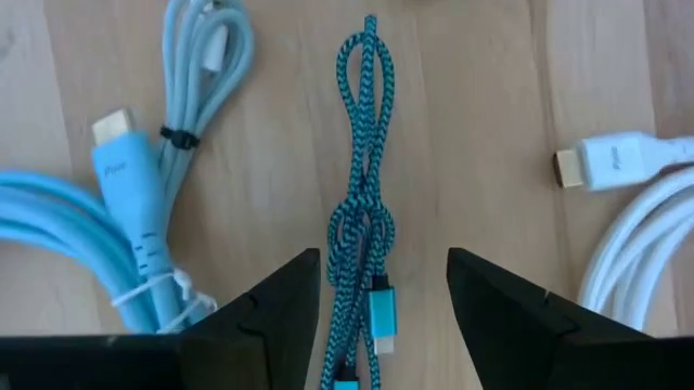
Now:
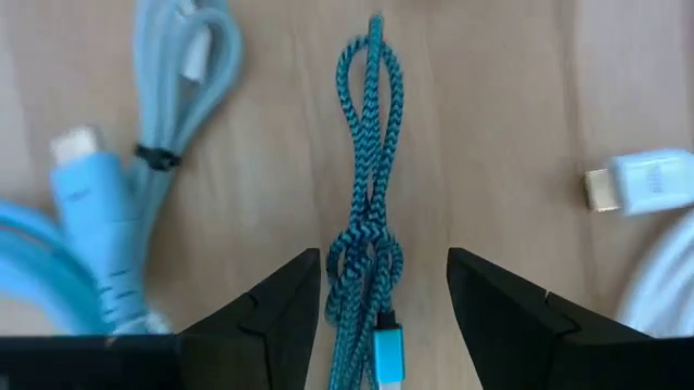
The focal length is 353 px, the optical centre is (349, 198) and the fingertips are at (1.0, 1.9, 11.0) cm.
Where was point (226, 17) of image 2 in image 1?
[241, 16]
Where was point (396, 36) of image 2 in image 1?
[389, 32]
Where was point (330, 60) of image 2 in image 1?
[330, 54]
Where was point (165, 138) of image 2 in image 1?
[187, 121]
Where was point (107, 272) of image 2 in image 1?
[139, 234]
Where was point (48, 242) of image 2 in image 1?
[88, 209]
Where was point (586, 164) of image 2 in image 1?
[558, 146]
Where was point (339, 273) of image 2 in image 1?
[339, 238]
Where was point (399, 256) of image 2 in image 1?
[391, 224]
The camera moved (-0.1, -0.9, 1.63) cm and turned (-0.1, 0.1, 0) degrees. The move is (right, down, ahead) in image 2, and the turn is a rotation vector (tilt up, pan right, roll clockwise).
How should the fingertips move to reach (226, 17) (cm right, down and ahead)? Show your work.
In image 1: (241, 16)
Lens distortion: small
With the camera's turn undone = (241, 16) rotated by (0.1, -0.1, 0) degrees = (240, 15)
Shift in x = 240 - 226 = 14 px
Pixels from centre = 240 - 349 = -109 px
Depth = (focal length * move right - pixels from centre * move ahead) / shift = (353 * (-0.1) - (-109) * 1.63) / 14 = (-35.3 - (-177.67)) / 14 = 142.37 / 14 = 10.2 cm
Right of the camera = (x - centre x) * depth / focal length = (226 - 349) * 10.2 / 353 = -3.6 cm
Down from the camera = (y - centre y) * depth / focal length = (17 - 198) * 10.2 / 353 = -5.2 cm
From the fingertips = (right, down, depth) - fingertips = (-3.6, -5.2, 10.2) - (1.0, 1.9, 11.0) = (-4.6, -7.1, -0.8) cm
Would the fingertips close on that exact spot? no
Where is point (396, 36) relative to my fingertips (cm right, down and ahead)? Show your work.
In image 1: (389, 32)
Lens distortion: small
With the camera's turn undone = (389, 32) rotated by (0.1, -0.1, 0) degrees = (388, 31)
Shift in x = 388 - 396 = -8 px, too small to triangulate
Estimated depth: about 12.4 cm
Right of the camera = (x - centre x) * depth / focal length = (396 - 349) * 12.4 / 353 = 1.7 cm
Down from the camera = (y - centre y) * depth / focal length = (36 - 198) * 12.4 / 353 = -5.7 cm
From the fingertips = (right, down, depth) - fingertips = (1.7, -5.7, 12.4) - (1.0, 1.9, 11.0) = (0.7, -7.6, 1.4) cm
Would the fingertips close on that exact spot? no
